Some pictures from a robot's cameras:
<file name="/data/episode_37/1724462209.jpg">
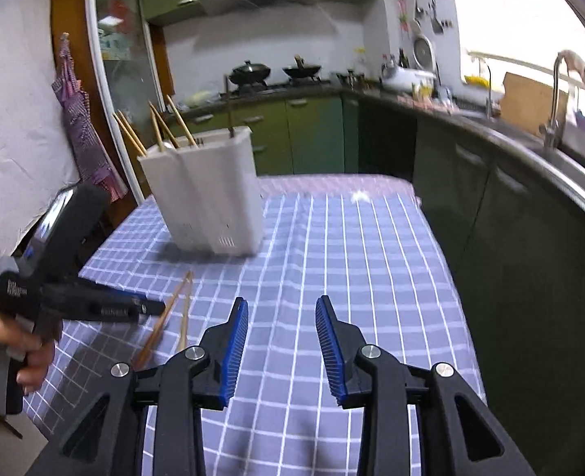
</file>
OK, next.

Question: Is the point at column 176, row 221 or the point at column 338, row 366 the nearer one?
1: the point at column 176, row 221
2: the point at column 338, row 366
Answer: 2: the point at column 338, row 366

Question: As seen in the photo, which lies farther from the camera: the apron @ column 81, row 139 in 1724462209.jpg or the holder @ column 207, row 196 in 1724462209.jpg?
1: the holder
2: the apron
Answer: 2: the apron

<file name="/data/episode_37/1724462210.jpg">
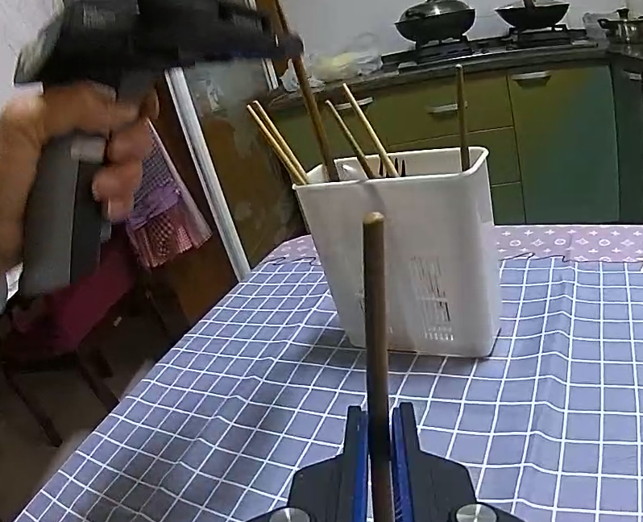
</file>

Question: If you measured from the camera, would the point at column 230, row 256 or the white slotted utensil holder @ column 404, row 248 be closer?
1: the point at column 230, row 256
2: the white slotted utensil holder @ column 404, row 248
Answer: 2: the white slotted utensil holder @ column 404, row 248

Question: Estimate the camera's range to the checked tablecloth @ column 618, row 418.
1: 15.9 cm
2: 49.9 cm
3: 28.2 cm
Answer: 3: 28.2 cm

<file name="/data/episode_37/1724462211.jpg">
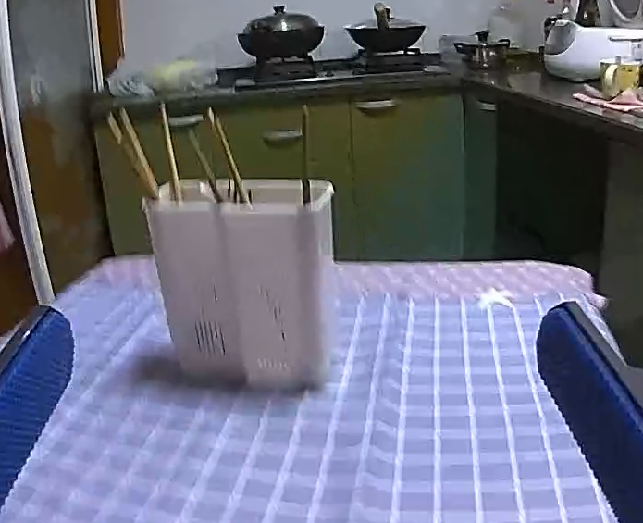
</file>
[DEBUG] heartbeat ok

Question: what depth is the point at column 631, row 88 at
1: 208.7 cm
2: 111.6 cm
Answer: 2: 111.6 cm

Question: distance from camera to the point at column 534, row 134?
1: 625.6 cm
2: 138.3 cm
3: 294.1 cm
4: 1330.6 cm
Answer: 2: 138.3 cm

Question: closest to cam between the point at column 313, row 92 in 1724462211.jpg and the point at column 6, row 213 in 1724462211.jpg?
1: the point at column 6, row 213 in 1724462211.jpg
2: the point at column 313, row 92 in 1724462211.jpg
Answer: 1: the point at column 6, row 213 in 1724462211.jpg

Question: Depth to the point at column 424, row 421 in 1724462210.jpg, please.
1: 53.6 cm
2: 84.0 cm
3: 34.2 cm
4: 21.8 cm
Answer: 3: 34.2 cm

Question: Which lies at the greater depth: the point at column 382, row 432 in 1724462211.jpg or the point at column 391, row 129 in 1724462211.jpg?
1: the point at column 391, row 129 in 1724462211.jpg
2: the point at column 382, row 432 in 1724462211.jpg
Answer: 1: the point at column 391, row 129 in 1724462211.jpg

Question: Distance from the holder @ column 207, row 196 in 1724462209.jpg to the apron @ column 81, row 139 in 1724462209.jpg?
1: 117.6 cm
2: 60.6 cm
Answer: 1: 117.6 cm

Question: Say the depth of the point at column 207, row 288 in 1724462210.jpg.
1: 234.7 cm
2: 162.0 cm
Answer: 2: 162.0 cm

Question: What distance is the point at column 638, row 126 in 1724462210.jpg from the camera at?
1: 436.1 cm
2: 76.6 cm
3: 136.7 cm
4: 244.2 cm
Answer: 3: 136.7 cm

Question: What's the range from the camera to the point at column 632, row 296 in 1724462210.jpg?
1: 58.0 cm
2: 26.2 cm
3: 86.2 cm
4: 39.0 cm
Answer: 4: 39.0 cm

